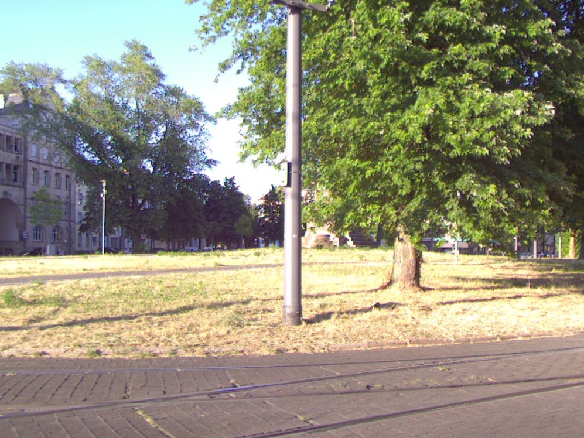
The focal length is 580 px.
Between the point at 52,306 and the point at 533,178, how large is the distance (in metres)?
10.2

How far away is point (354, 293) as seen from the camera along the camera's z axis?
12670mm

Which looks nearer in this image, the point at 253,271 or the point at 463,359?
the point at 463,359

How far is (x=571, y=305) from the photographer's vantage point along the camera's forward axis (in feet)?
41.9

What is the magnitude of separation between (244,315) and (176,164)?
53184 mm

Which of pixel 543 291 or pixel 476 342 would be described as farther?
pixel 543 291

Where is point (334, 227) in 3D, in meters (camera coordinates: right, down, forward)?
(1.08, 0.22, 15.19)

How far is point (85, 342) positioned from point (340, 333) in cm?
367

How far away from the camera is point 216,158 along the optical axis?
2608 inches

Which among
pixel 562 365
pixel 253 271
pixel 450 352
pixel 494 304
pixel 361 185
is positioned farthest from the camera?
pixel 253 271

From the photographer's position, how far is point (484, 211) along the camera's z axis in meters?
12.5

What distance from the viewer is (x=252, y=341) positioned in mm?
7954

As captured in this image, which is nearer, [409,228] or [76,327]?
[76,327]

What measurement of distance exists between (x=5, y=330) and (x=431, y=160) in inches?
335

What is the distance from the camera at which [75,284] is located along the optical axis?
13.7m

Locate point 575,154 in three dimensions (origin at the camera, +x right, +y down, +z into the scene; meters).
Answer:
(8.13, -1.77, 17.49)

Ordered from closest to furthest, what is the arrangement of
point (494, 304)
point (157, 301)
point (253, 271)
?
1. point (157, 301)
2. point (494, 304)
3. point (253, 271)

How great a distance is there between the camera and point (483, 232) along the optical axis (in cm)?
1172

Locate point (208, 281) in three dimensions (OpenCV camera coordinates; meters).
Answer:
(-2.21, 1.57, 14.93)

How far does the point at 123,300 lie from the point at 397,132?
6.14 m

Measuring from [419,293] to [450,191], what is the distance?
2.29 meters

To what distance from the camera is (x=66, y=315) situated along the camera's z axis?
9523 mm

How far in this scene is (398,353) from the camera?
7864 mm
